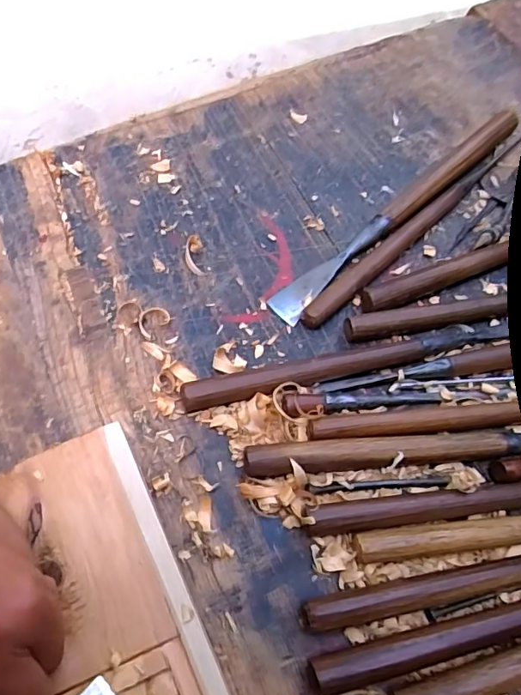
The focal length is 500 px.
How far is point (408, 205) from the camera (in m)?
0.35
